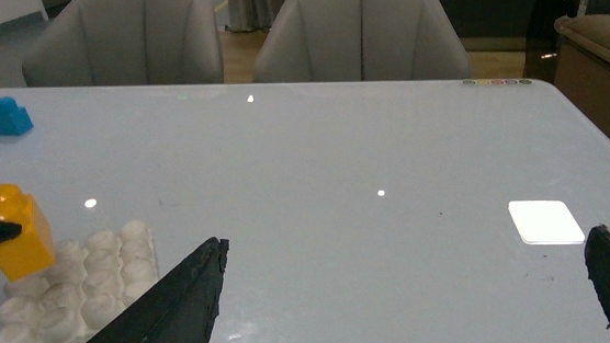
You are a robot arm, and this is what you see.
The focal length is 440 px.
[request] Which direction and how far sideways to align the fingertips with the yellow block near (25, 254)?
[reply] I'd say 265 mm left.
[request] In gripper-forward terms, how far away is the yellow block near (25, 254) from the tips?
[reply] 175 mm forward.
